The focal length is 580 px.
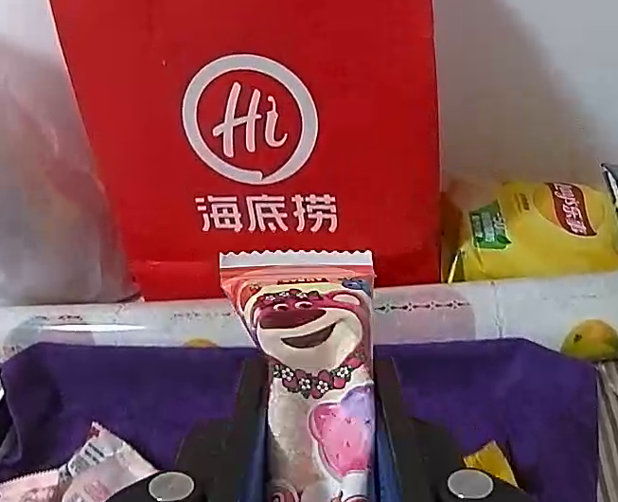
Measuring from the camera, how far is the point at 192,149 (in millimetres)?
357

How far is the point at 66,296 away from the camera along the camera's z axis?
0.420 m

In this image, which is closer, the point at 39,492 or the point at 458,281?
the point at 39,492

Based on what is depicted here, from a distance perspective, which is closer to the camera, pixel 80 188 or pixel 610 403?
pixel 610 403

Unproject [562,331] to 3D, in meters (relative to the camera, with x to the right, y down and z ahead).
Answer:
(0.154, 0.050, 0.328)

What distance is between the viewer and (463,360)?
32.9 centimetres

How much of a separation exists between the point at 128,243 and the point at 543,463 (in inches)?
12.19

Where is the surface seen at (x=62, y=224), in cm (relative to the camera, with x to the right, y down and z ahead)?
(-18.5, -1.9, 41.1)

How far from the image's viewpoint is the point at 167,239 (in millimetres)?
401

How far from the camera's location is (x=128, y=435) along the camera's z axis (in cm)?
33.8

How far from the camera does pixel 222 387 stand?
1.154 feet

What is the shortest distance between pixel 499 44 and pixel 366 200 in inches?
7.28

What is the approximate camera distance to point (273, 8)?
296 millimetres

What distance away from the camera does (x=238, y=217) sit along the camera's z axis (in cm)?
38.1

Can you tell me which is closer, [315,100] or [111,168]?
[315,100]

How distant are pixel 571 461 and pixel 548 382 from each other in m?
0.056

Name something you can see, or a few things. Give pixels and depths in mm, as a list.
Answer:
- long pink bear-print snack packet (312, 469): 94 mm
- yellow chip bag (535, 223): 400 mm

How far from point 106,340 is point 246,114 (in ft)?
0.565
